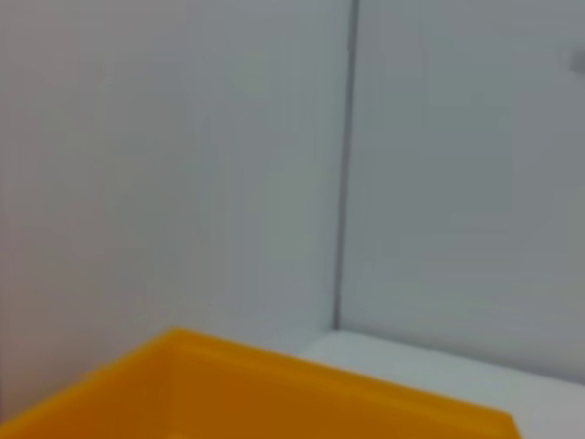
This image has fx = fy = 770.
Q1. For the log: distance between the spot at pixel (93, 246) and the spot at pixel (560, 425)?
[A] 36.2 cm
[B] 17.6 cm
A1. A

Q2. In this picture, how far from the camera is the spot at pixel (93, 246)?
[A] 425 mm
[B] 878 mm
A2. A

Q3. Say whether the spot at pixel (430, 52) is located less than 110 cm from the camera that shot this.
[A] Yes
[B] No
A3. A

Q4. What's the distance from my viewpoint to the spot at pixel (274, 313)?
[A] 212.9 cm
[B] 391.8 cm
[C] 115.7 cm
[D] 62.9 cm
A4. D

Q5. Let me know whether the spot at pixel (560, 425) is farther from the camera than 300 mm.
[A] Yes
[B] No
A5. A

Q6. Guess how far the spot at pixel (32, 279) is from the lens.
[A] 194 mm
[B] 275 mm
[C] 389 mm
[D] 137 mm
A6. C

